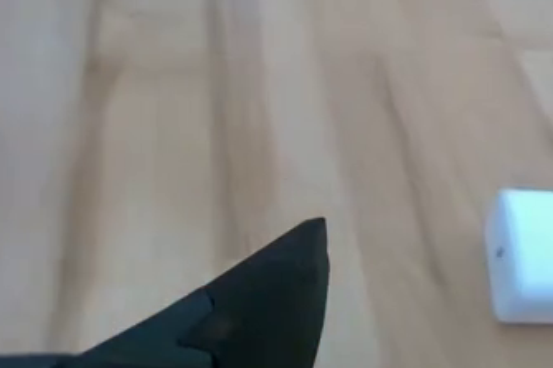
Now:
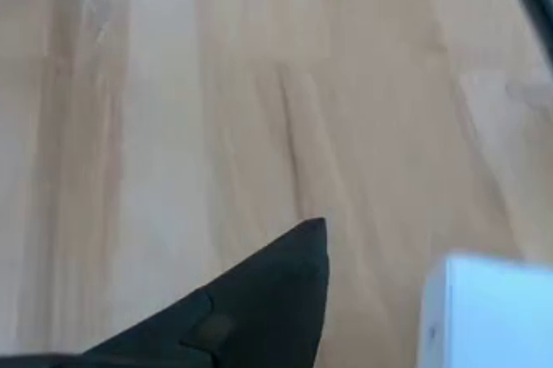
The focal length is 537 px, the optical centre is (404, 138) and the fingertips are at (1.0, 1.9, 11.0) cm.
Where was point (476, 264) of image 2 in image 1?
[536, 194]
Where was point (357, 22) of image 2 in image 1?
[430, 20]
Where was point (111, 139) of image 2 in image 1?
[261, 110]
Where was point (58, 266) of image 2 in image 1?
[236, 199]
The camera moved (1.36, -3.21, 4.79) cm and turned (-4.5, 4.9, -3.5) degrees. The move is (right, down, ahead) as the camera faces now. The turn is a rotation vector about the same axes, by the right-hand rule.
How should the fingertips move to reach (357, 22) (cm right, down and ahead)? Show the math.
In image 1: (430, 20)
Lens distortion: small
Without the rotation = (430, 20) rotated by (4.5, -4.9, 3.5) degrees = (393, -24)
Shift in y = -24 - 22 = -46 px
Pixels from centre = -24 - 138 = -162 px
Depth = (focal length · move down - pixels from centre · move ahead) / shift = (537 · (-3.21) - (-162) · 4.79) / (-46) = (-1723.77 - (-775.98)) / (-46) = -947.79 / (-46) = 20.6 cm
Right of the camera = (x - centre x) · depth / focal length = (357 - 404) · 20.6 / 537 = -1.8 cm
Down from the camera = (y - centre y) · depth / focal length = (22 - 138) · 20.6 / 537 = -4.4 cm
Offset = (right, down, depth) - fingertips = (-1.8, -4.4, 20.6) - (1.0, 1.9, 11.0) = (-2.8, -6.3, 9.6) cm
Between the fingers? no
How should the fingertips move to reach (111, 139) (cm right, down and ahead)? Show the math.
In image 1: (261, 110)
Lens distortion: small
Without the rotation = (261, 110) rotated by (4.5, -4.9, 3.5) degrees = (213, 56)
Shift in x = 213 - 111 = 102 px
Pixels from centre = 213 - 404 = -191 px
Depth = (focal length · move right - pixels from centre · move ahead) / shift = (537 · 1.36 - (-191) · 4.79) / 102 = (730.32 - (-914.89)) / 102 = 1645.21 / 102 = 16.1 cm
Right of the camera = (x - centre x) · depth / focal length = (111 - 404) · 16.1 / 537 = -8.8 cm
Down from the camera = (y - centre y) · depth / focal length = (139 - 138) · 16.1 / 537 = 0.0 cm
Offset = (right, down, depth) - fingertips = (-8.8, 0.0, 16.1) - (1.0, 1.9, 11.0) = (-9.8, -1.9, 5.1) cm
Between the fingers? no
